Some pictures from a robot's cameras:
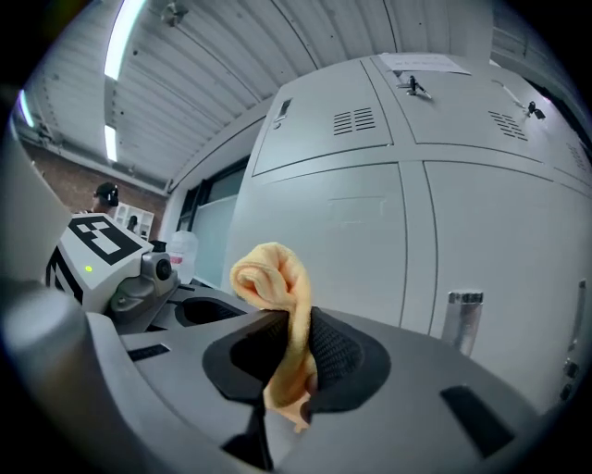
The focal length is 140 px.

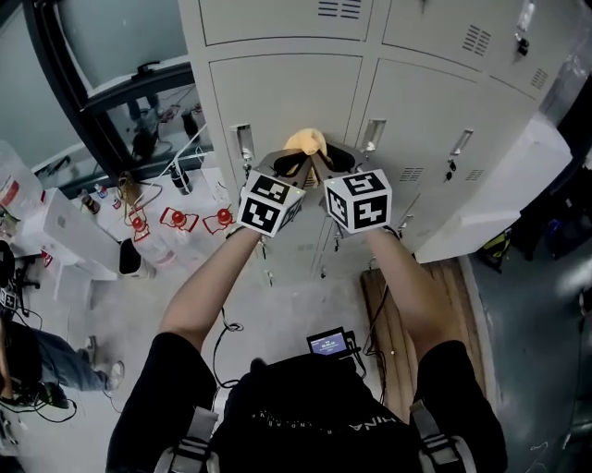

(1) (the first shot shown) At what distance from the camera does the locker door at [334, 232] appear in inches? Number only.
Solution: 6.4
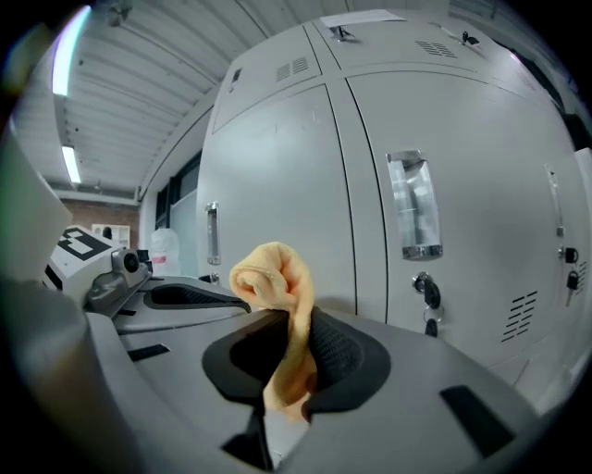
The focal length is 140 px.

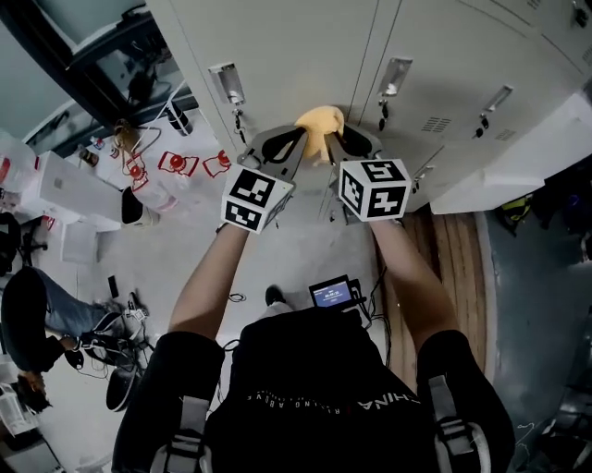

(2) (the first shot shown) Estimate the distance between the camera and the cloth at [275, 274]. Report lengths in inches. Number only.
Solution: 3.7
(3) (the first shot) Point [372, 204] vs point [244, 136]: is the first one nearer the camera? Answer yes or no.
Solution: Yes.
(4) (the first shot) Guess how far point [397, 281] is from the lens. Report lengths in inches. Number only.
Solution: 4.7
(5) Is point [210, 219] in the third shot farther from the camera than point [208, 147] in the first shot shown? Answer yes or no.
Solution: No.
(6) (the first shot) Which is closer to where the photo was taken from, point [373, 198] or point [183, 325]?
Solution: point [183, 325]
